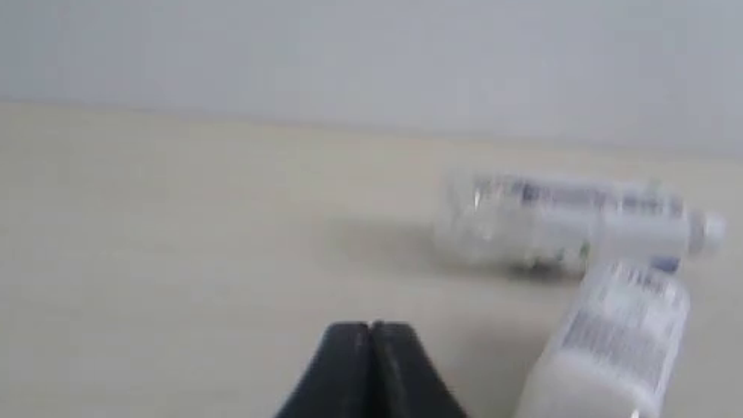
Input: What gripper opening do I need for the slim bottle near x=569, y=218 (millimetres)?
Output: 65 mm
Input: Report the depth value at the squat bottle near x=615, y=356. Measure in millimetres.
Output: 363 mm
